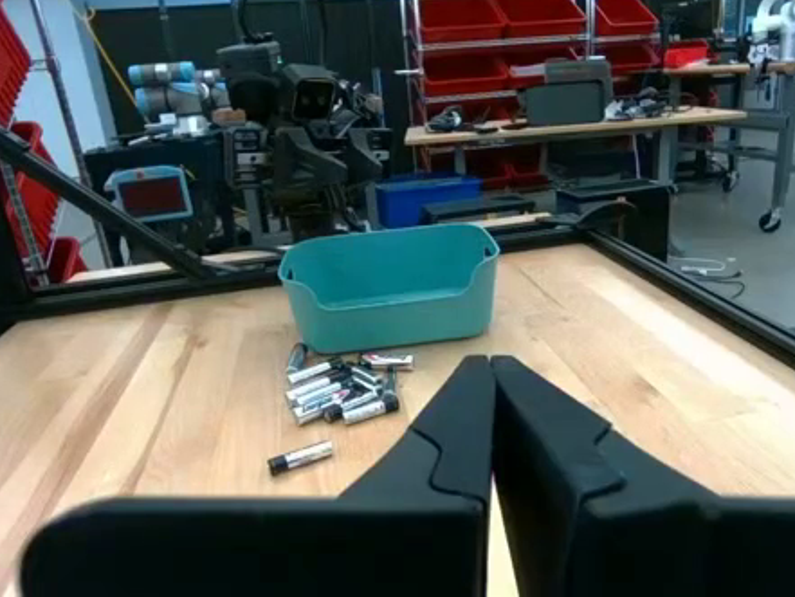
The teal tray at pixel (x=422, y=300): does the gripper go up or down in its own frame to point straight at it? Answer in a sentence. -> In gripper coordinates, the vertical direction toward the teal tray at pixel (x=422, y=300) is down.
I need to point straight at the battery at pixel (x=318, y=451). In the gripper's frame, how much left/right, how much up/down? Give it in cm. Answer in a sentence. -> The sideways and vertical offset from the gripper's axis to the battery at pixel (x=318, y=451) is 9.1 centimetres to the left and 19.2 centimetres down.
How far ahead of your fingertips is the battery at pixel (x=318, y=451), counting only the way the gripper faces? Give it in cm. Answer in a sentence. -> The approach-axis offset between the TCP and the battery at pixel (x=318, y=451) is 22.9 centimetres.
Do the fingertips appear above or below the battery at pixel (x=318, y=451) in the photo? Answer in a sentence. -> The fingertips appear above the battery at pixel (x=318, y=451) in the photo.
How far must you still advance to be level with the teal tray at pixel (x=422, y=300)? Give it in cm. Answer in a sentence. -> For the fingertips to be even with the teal tray at pixel (x=422, y=300), the arm must advance 40.0 centimetres.
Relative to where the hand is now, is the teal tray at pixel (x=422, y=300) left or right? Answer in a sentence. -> Relative to the gripper, the teal tray at pixel (x=422, y=300) is on the left.
